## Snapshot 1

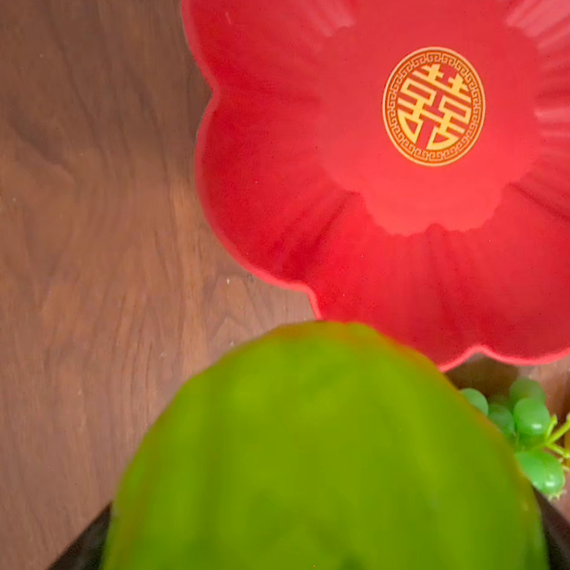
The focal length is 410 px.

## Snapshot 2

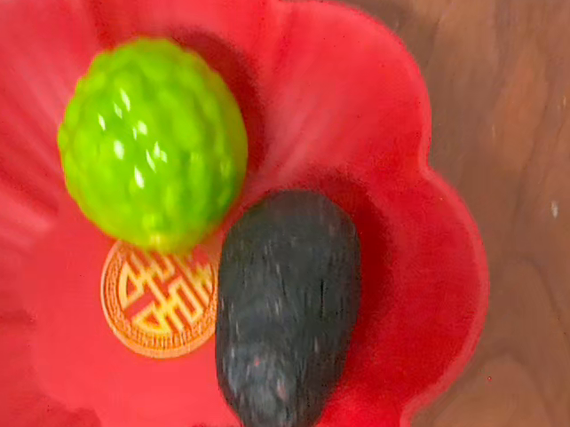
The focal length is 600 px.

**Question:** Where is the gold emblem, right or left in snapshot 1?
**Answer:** right

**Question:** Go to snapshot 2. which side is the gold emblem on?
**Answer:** left

